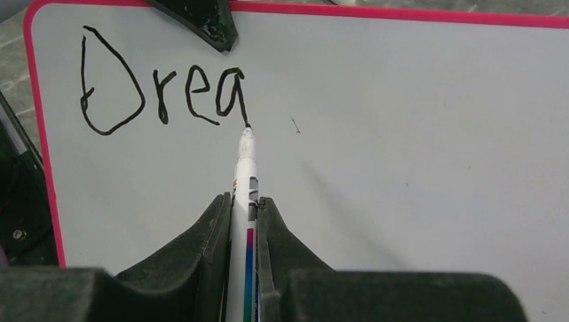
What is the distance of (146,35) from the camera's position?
0.742ft

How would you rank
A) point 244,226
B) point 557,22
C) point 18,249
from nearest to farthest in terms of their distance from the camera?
point 244,226 → point 557,22 → point 18,249

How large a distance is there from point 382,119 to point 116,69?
0.541ft

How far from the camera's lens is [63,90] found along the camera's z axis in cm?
24.2

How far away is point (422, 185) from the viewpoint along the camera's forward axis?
234 millimetres

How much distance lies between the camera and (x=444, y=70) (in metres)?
0.214

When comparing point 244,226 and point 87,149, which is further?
point 87,149

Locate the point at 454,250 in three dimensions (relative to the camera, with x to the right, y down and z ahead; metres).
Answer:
(0.104, 0.055, 0.243)

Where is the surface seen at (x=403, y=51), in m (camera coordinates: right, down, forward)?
(0.065, -0.060, 0.214)

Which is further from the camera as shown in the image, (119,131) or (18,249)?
(18,249)

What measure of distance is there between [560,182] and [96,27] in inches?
11.25

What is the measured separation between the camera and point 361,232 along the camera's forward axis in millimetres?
247

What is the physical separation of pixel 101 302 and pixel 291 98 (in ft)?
0.658

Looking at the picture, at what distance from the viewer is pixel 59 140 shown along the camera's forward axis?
253 mm

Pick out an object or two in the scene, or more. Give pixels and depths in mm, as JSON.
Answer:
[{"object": "slim white marker pen", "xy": [244, 154], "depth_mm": 166}]

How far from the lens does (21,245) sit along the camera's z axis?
0.386 metres

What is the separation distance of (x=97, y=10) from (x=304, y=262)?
8.41 inches

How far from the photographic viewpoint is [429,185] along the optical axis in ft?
0.767
